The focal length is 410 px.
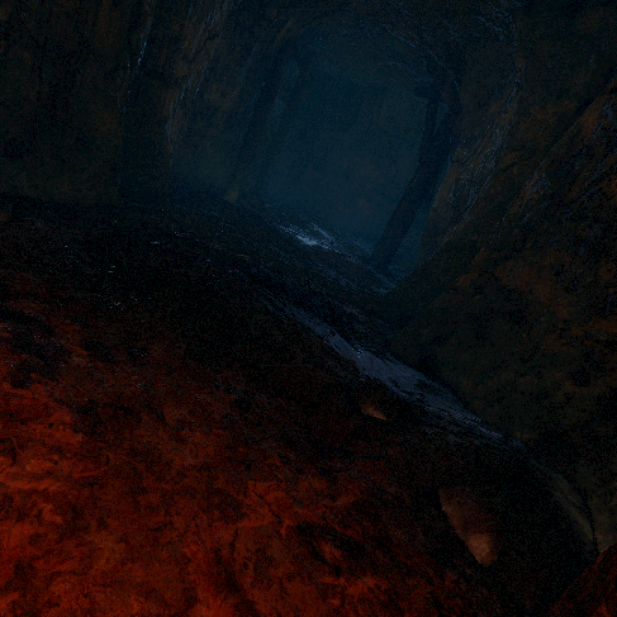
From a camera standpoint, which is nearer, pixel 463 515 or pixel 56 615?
pixel 56 615

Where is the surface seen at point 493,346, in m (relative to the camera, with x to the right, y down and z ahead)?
(1.80, 0.37, 4.19)

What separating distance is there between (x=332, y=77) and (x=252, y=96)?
475 centimetres

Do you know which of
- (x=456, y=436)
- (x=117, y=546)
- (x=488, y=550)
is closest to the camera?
(x=117, y=546)

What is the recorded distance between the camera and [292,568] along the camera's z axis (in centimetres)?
155

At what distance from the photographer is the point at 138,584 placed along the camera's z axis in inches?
50.9

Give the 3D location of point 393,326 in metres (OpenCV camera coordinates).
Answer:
(1.19, 0.25, 5.93)

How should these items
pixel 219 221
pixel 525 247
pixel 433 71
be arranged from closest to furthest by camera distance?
pixel 525 247 < pixel 219 221 < pixel 433 71

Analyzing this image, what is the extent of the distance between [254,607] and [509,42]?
835cm

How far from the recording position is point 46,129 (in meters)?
3.97

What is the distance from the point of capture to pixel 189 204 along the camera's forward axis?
23.9ft

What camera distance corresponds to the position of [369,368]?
4.14 m

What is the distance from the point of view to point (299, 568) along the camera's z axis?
1.57 metres

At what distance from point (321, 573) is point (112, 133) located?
4989mm

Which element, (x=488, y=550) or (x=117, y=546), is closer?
(x=117, y=546)

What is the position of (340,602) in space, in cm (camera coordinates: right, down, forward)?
(11, 106, 151)

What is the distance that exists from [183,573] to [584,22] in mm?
7016

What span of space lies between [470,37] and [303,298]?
18.9 ft

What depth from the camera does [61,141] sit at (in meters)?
4.12

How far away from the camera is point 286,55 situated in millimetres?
9090

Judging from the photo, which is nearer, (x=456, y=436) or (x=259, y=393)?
(x=259, y=393)

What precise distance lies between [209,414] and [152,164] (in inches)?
200

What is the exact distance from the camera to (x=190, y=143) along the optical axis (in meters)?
8.63
